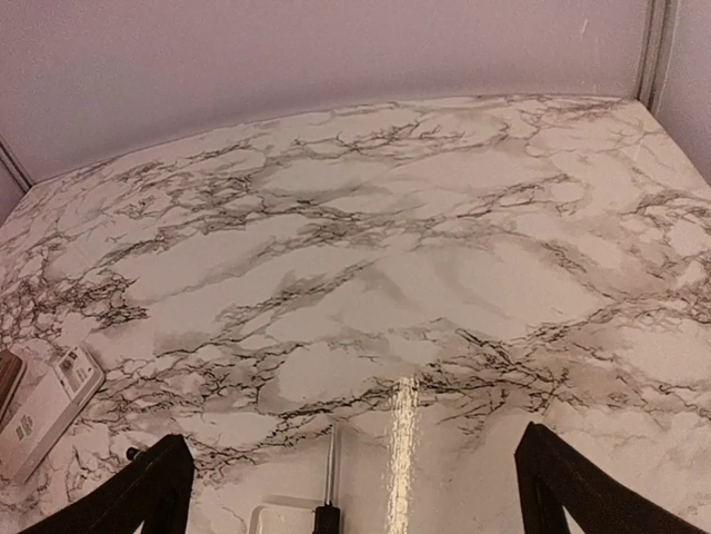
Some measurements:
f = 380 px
Prompt: Find the distance between pixel (x=451, y=208) and the camera. Round it. Answer in a sentence.
Response: The camera is 32 cm from pixel (x=451, y=208).

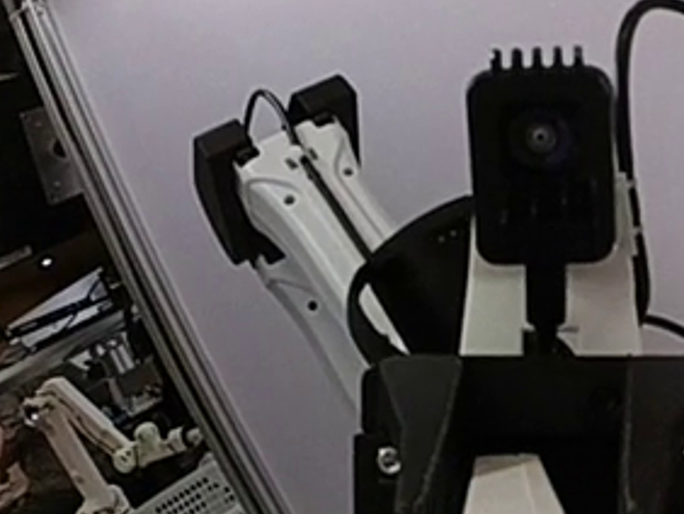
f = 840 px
Prompt: Find the distance between pixel (x=561, y=488) and the camera. Round it. Answer in a sentence.
Response: The camera is 20 cm from pixel (x=561, y=488).

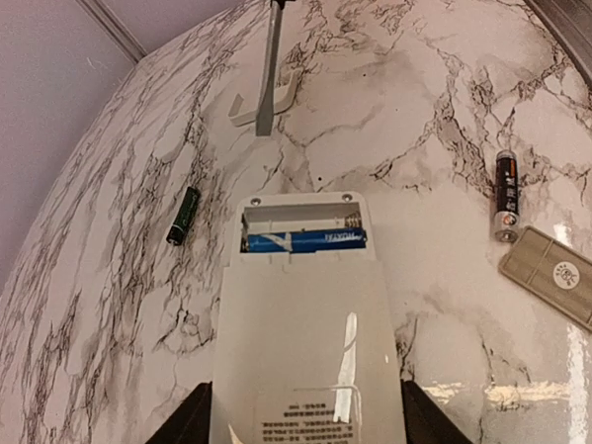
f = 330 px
Prompt: Find the distance between pixel (x=284, y=218) and the camera. Round it. Answer in a sentence.
Response: The camera is 13 cm from pixel (x=284, y=218).

